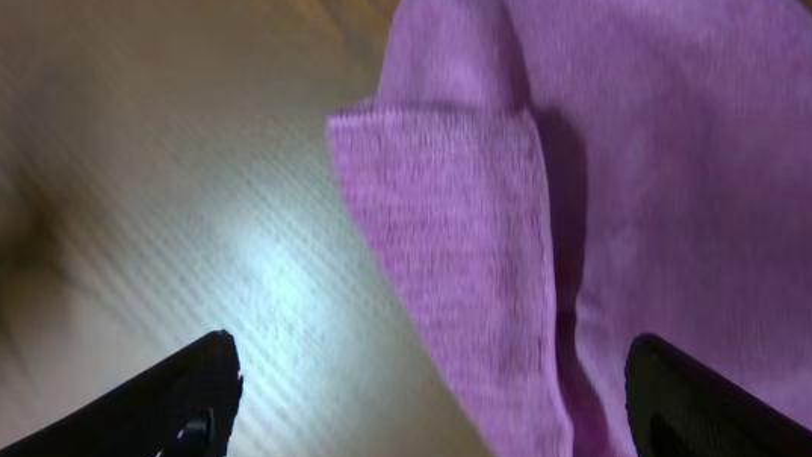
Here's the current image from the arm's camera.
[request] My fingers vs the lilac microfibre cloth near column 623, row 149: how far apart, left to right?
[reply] It's 82 mm to the right.
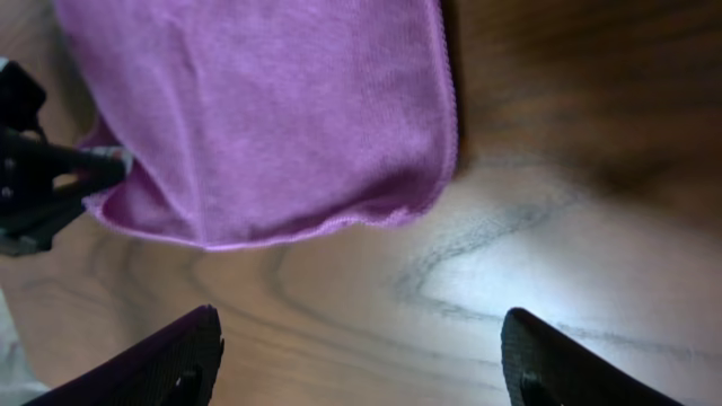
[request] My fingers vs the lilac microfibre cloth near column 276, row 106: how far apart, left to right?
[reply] It's 41 mm to the left.
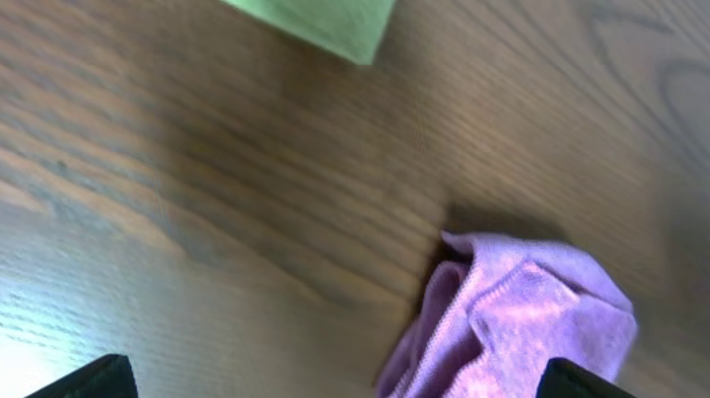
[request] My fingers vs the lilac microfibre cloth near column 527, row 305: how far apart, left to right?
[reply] It's 107 mm to the right.
